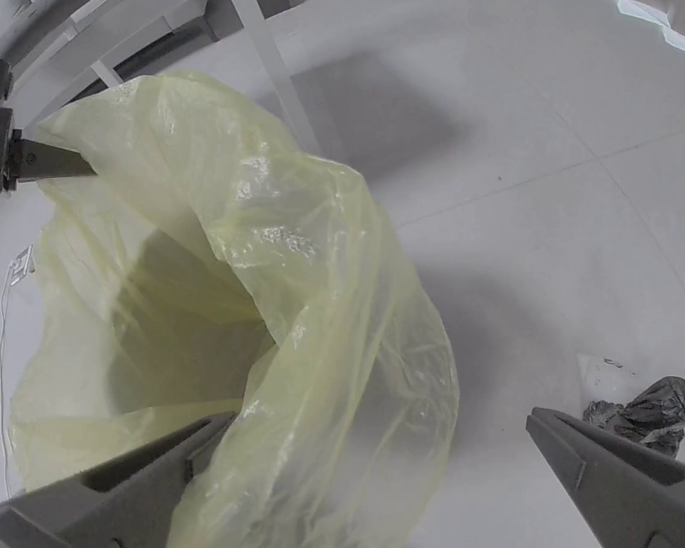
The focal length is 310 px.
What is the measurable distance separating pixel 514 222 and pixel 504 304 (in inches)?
5.18

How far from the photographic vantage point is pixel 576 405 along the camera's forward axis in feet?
1.027

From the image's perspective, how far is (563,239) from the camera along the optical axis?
0.395 m

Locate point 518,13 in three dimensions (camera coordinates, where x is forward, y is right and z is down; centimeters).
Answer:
(64.0, 48.4, -74.9)

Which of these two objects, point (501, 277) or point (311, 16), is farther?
point (311, 16)

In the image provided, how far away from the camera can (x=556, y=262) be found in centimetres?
38.6

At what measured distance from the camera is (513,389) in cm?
34.6

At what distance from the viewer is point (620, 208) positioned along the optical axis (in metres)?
0.382

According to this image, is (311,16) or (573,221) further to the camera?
(311,16)

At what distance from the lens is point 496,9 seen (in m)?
0.669

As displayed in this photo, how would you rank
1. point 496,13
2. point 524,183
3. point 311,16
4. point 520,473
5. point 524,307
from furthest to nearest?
point 311,16, point 496,13, point 524,183, point 524,307, point 520,473

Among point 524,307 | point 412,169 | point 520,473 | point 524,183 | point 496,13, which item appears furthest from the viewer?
point 496,13

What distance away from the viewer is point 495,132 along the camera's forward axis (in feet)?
1.632

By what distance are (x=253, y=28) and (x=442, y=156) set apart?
1.167 feet

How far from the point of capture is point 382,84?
62.0cm

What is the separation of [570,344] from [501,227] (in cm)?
19.6

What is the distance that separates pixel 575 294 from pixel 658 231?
0.673 feet

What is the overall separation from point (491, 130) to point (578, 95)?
24.2 cm

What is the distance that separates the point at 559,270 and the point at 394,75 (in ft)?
1.774

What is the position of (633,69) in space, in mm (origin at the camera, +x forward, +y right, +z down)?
(474, 697, -501)

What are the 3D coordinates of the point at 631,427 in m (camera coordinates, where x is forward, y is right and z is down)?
(0.198, 0.258, 0.146)

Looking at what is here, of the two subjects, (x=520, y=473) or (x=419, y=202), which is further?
(x=419, y=202)

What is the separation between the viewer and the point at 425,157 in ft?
1.679
